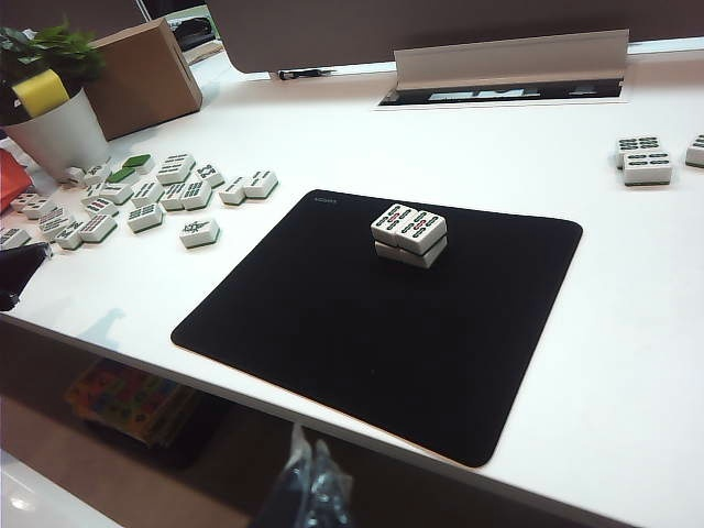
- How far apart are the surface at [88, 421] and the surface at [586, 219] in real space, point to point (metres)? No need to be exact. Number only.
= 1.49
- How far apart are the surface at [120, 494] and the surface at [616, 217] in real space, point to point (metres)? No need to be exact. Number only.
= 1.38
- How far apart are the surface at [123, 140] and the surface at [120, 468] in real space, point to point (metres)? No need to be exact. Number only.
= 0.91
